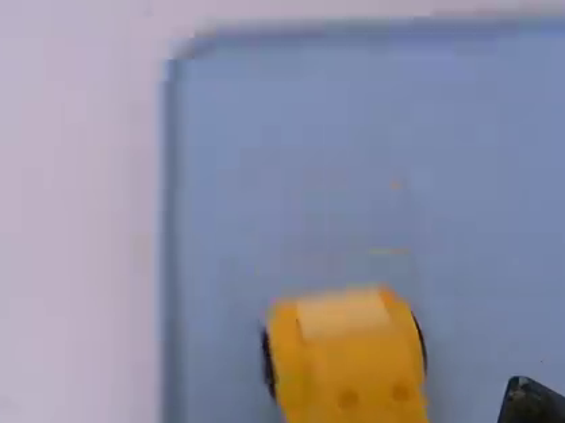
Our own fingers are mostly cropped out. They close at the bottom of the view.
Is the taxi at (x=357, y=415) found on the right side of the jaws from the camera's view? yes
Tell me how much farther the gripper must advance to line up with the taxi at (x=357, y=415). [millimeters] 51
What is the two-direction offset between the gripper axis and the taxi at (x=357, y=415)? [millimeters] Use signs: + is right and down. [36, 55]
